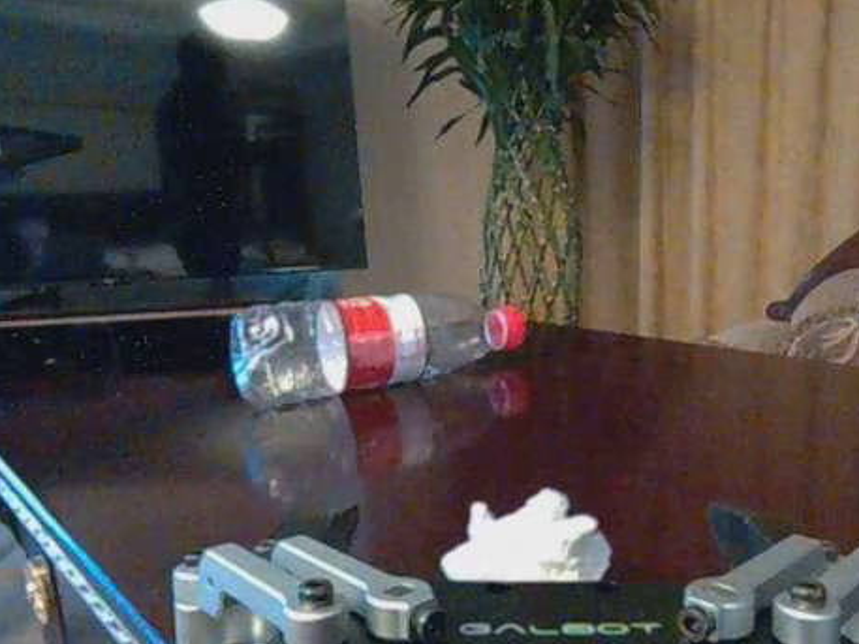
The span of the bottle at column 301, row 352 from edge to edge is 6.1cm.
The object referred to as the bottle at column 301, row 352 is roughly 20.9cm long.
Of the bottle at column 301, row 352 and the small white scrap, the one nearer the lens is the small white scrap.
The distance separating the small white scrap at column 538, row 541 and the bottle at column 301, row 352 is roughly 29.7cm.
